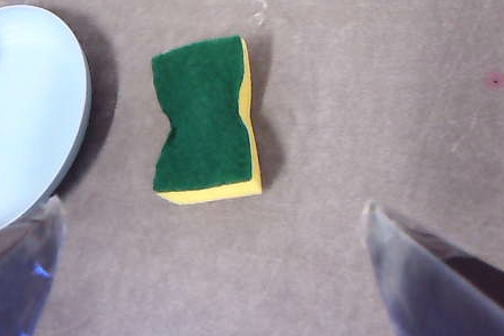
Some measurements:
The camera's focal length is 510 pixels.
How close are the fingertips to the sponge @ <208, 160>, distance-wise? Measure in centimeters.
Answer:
Roughly 18.2 cm.
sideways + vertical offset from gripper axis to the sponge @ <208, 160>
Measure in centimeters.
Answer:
Left: 0.4 cm, down: 6.7 cm.
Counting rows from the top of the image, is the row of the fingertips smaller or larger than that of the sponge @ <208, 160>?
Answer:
Larger.
